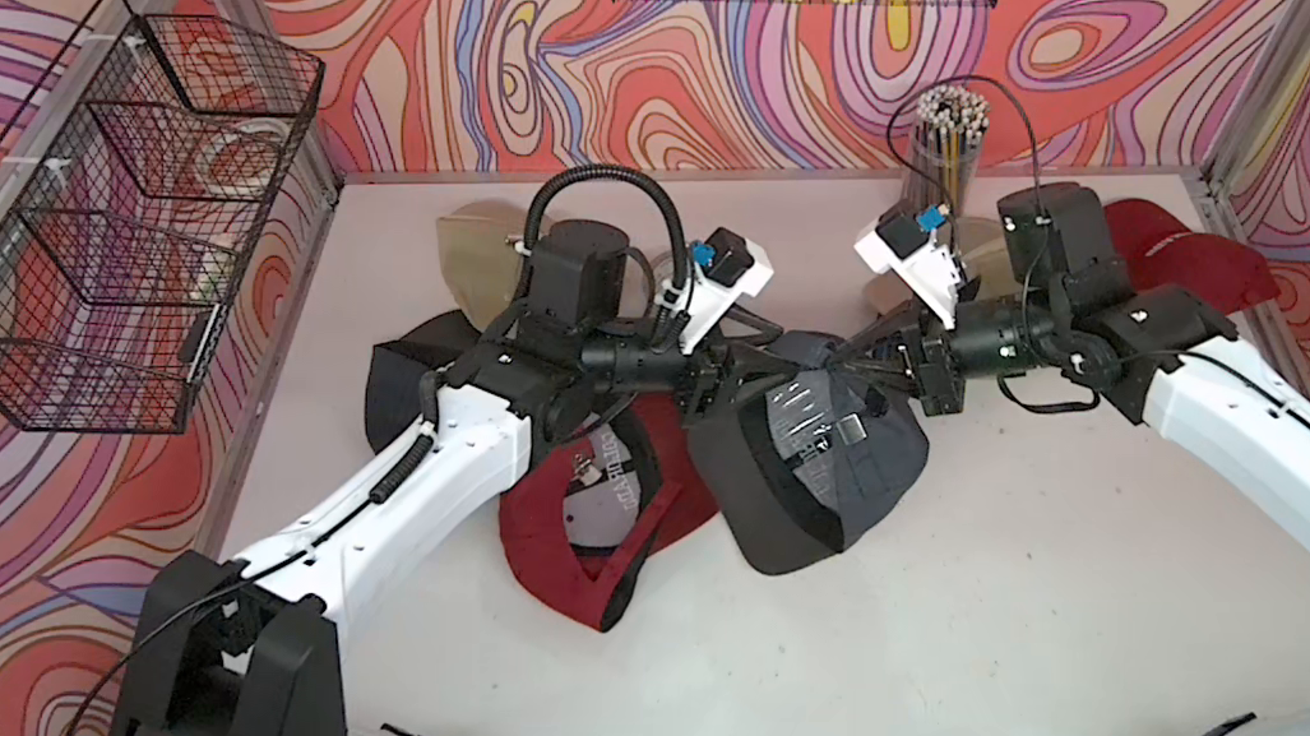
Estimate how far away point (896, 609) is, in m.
0.879
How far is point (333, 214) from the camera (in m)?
1.220
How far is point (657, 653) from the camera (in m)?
0.863
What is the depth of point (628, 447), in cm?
94.0
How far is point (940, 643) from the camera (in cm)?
85.7
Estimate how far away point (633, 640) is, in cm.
86.9
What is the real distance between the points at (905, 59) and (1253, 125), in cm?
45.6
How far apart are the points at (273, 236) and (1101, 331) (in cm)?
97.7
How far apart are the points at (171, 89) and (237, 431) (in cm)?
38.8
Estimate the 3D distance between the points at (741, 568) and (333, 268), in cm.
65.0
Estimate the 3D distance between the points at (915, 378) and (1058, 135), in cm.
67.2
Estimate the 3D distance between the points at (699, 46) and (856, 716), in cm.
74.4
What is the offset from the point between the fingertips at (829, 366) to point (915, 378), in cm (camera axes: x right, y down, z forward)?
6.0, 0.5, -3.5
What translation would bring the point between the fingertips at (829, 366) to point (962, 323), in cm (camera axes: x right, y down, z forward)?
8.9, -3.8, -6.0
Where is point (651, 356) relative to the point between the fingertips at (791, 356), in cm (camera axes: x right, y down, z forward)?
-10.8, -0.7, -7.0
